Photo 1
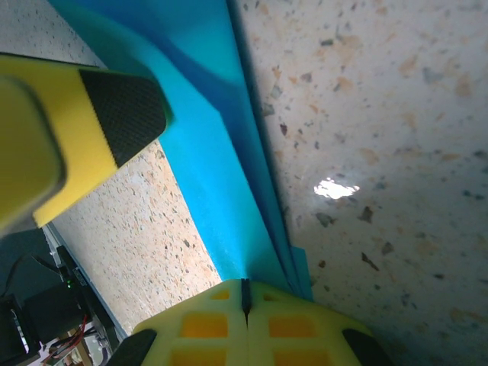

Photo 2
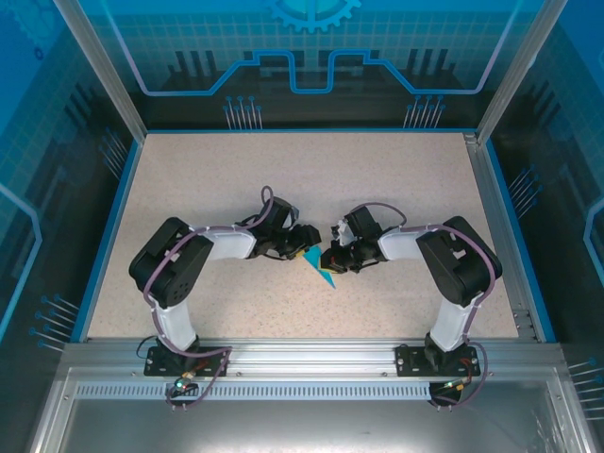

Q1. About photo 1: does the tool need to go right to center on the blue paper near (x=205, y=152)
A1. no

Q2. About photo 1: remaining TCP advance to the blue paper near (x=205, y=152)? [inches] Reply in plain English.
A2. 0.4 inches or so.

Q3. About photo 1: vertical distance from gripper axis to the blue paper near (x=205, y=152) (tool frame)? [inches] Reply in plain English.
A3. About 1.7 inches up.

